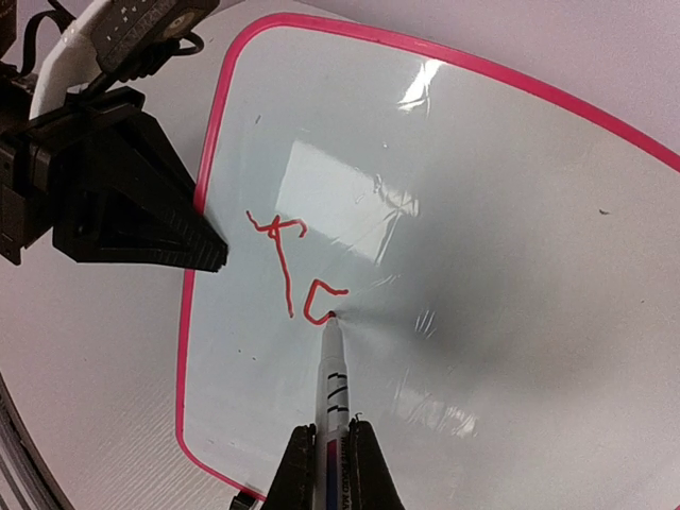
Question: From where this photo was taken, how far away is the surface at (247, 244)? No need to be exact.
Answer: About 17 centimeters

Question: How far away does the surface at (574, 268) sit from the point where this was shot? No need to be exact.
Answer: About 13 centimeters

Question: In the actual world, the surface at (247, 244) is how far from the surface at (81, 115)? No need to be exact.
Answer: About 10 centimeters

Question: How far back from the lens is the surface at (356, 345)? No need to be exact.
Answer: About 17 centimeters

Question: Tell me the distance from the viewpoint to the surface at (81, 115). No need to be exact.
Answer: About 13 centimeters

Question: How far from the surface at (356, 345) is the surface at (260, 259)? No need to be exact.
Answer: About 6 centimeters

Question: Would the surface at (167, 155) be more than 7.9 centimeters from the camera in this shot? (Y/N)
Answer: Y

